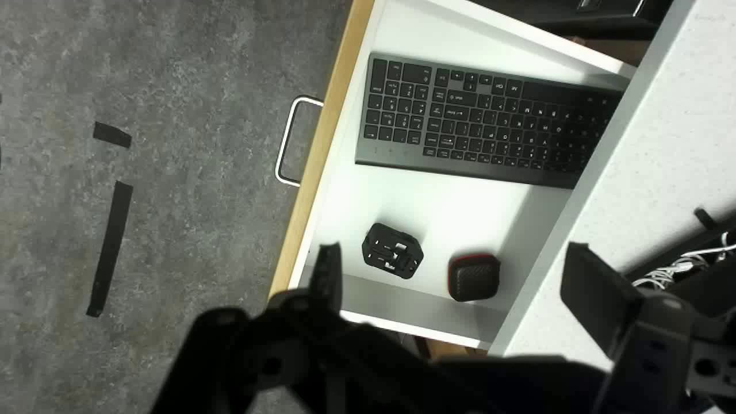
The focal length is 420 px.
From the lens, point x=19, y=382 is about 5ft away.
The camera is separated from point x=210, y=231 by 4ft.
Looking through the camera, point x=171, y=222 is about 4ft away.
Comparing point x=485, y=123 and point x=176, y=264, the more distant object is point x=176, y=264.
The distance between the lens and point x=172, y=310 is 5ft.
